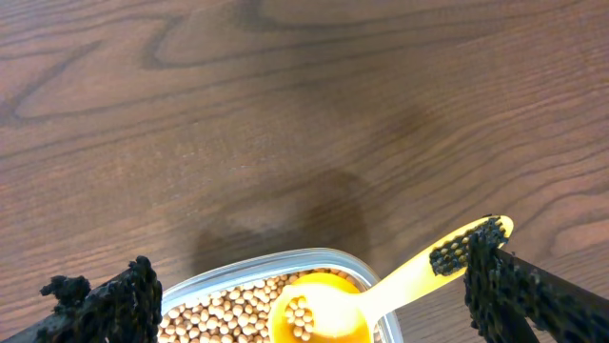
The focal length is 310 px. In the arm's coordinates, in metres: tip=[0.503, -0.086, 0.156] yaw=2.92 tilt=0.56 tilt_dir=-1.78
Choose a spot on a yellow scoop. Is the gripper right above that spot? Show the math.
Yellow scoop: at (347, 310)
Spot straight below the gripper: (303, 248)
Offset right in the image ≈ 0.026 m
Offset up in the image ≈ -0.034 m
Image right, in the arm's axes = (cos(yaw), sin(yaw)) = (cos(2.92), sin(2.92)) = (-0.976, 0.220)
Image up, in the arm's axes = (-sin(yaw), cos(yaw)) = (-0.220, -0.976)
Move = offset right · image right + offset up · image up = 0.026 · (-0.976, 0.220) + (-0.034) · (-0.220, -0.976) = (-0.018, 0.039) m
New position = tip + move = (0.503, -0.086) + (-0.018, 0.039) = (0.485, -0.047) m
Length of the move = √((-0.018)² + 0.039²) = 0.043 m
Lined up (within 0.02 m)? 0.043 ≥ 0.02, so no
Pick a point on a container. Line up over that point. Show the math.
Container: at (286, 262)
Spot straight below the gripper: (303, 248)
Offset right in the image ≈ -0.010 m
Offset up in the image ≈ -0.007 m
Image right, in the arm's axes = (cos(yaw), sin(yaw)) = (cos(2.92), sin(2.92)) = (-0.976, 0.220)
Image up, in the arm's axes = (-sin(yaw), cos(yaw)) = (-0.220, -0.976)
Move = offset right · image right + offset up · image up = -0.010 · (-0.976, 0.220) + (-0.007) · (-0.220, -0.976) = (0.011, 0.005) m
New position = tip + move = (0.503, -0.086) + (0.011, 0.005) = (0.514, -0.081) m
Length of the move = √(0.011² + 0.005²) = 0.012 m
Lined up before moving (within 0.02 m)? 0.012 < 0.02, so yes
